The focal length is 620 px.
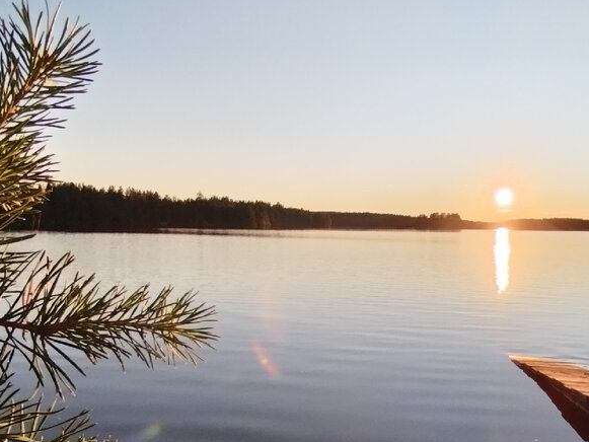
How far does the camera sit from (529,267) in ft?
223

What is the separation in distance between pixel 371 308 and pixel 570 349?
11.6 metres

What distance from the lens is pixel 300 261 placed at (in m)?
66.9

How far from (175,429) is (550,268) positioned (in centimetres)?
5998

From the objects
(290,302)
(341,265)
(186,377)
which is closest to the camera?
(186,377)

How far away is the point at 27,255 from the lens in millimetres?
1351

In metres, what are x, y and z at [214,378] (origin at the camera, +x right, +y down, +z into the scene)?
(-2.37, 4.88, 19.16)

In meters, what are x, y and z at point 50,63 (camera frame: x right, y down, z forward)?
(-0.49, -0.32, 1.41)

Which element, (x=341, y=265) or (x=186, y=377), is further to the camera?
(x=341, y=265)

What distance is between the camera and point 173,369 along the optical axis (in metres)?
19.8

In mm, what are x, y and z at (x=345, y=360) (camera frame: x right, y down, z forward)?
(1808, 4867, 21071)

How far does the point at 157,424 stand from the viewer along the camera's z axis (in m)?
14.7

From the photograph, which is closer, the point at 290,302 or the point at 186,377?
the point at 186,377

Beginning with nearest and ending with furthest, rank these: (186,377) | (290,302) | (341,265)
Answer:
(186,377) → (290,302) → (341,265)

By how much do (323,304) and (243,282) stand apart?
11.2m

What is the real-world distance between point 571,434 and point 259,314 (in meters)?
18.4

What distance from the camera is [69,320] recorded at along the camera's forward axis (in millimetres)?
1386

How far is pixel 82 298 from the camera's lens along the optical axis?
1.42m

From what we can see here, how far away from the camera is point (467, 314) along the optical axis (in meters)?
31.2

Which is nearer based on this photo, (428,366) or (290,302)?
(428,366)

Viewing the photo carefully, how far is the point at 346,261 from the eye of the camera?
2755 inches

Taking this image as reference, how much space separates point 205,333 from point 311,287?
133 feet

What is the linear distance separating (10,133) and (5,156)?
49 mm
